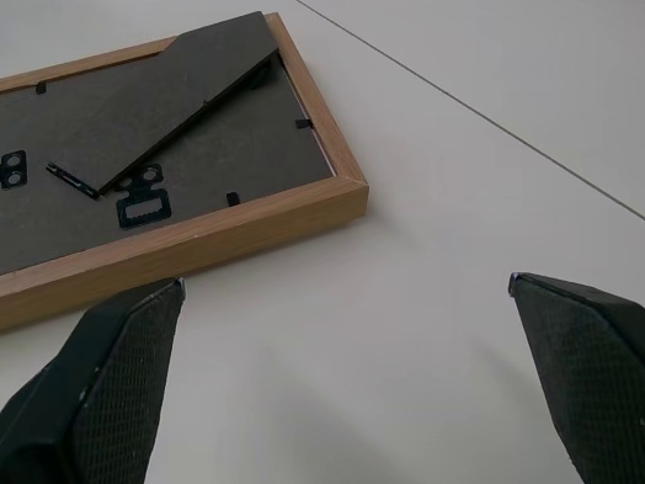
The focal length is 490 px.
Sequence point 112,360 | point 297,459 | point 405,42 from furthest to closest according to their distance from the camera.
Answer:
point 405,42
point 297,459
point 112,360

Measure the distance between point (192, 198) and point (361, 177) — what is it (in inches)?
2.48

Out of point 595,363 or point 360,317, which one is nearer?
point 595,363

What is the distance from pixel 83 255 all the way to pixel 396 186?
0.417ft

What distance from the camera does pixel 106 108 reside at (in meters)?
0.197

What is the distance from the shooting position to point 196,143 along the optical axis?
192 millimetres

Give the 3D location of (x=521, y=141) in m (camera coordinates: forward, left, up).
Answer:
(0.228, -0.091, 0.046)

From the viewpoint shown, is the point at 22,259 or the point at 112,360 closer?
the point at 112,360

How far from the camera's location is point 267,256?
7.56 inches

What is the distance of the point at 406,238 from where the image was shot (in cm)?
19.7

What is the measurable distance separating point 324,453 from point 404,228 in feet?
0.306

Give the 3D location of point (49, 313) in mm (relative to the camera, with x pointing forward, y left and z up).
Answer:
(171, 99, -26)

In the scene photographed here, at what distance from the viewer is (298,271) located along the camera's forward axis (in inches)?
7.44

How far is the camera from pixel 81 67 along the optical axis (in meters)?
0.215

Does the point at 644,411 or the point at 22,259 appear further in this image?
the point at 22,259

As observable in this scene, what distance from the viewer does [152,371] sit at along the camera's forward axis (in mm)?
80

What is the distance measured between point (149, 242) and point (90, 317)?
0.099 meters

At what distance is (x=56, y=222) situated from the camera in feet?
0.563

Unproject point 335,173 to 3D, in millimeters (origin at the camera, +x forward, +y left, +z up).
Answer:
(184, -5, 26)

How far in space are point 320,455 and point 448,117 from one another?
0.162 metres

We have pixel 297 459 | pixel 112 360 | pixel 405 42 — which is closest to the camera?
pixel 112 360

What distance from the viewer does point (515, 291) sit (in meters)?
0.104

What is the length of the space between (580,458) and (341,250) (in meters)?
0.124
